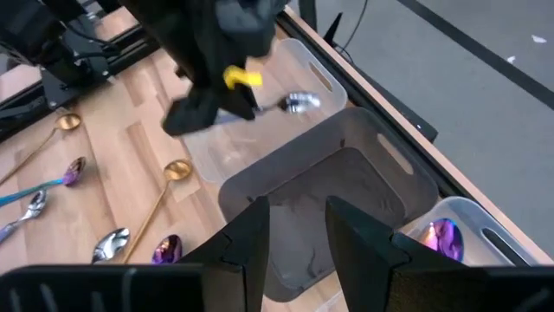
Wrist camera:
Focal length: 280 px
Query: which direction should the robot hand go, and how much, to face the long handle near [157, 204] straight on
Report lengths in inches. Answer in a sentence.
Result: It needs 7.1 inches left and 5.9 inches down.
